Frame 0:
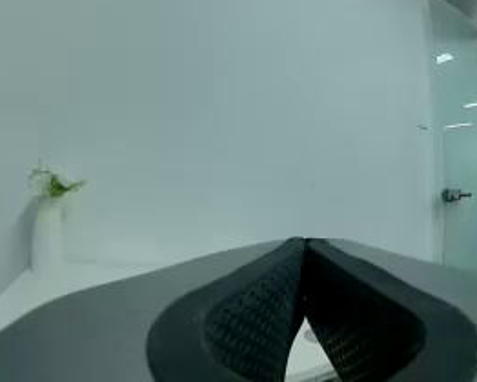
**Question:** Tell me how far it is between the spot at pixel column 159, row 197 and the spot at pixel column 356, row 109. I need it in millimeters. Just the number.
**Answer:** 902

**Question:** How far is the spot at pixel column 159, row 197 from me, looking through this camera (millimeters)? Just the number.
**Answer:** 966

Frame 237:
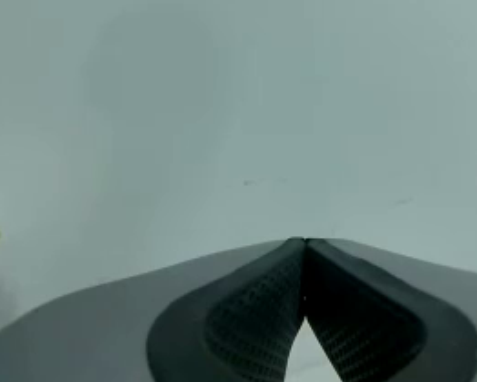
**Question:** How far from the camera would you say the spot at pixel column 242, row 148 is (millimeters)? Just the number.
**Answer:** 401

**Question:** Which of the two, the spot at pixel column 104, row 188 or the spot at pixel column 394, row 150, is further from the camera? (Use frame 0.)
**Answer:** spot at pixel column 394, row 150

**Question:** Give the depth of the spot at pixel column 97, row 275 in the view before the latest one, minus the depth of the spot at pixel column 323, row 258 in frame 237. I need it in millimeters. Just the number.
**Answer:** 779

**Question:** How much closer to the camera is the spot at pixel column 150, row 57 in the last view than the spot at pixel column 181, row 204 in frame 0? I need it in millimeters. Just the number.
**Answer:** 613

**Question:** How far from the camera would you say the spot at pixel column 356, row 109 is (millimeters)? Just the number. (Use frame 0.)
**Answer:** 1137

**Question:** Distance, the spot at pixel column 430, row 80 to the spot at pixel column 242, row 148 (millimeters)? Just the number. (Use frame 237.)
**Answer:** 416

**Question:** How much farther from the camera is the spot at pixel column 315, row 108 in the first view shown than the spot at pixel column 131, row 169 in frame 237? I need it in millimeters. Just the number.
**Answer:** 703

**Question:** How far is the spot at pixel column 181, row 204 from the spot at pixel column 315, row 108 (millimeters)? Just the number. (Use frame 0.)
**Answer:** 656

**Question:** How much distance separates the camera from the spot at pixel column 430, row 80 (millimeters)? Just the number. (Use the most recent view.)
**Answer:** 442

